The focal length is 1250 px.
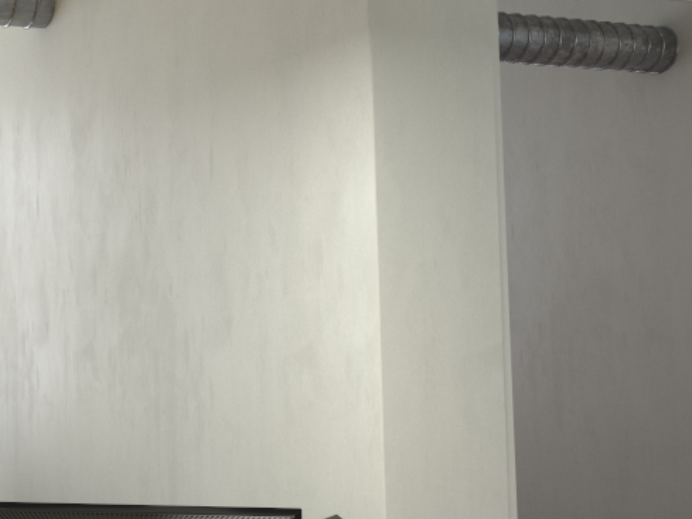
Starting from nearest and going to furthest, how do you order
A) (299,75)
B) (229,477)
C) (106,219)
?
(299,75) < (229,477) < (106,219)

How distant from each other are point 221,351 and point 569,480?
18.3 ft

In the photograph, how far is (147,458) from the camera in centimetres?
602

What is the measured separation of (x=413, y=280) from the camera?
4713 millimetres

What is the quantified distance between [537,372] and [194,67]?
5758mm

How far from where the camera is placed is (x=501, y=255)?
4966 mm

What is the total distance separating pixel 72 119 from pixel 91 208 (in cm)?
56

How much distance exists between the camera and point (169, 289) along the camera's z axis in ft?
19.2

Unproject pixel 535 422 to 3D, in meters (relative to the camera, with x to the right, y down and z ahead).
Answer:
(1.43, 1.29, 10.74)

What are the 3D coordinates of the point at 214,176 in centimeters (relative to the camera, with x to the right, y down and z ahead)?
(-56, -36, 553)

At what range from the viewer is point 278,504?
201 inches

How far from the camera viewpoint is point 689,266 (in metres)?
9.62

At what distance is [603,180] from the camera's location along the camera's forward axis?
10.2 metres

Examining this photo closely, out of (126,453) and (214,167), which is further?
(126,453)

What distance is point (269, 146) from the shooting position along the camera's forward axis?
17.0ft

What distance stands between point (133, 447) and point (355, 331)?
189cm

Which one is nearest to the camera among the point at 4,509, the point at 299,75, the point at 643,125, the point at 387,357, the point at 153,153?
the point at 4,509

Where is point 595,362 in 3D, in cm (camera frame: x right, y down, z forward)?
(178, 77, 1027)

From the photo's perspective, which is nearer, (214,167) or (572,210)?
(214,167)

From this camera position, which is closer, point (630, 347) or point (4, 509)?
point (4, 509)

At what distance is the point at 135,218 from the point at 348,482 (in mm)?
2002

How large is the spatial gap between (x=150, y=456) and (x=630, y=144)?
5.26 meters

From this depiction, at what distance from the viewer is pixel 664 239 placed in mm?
9792
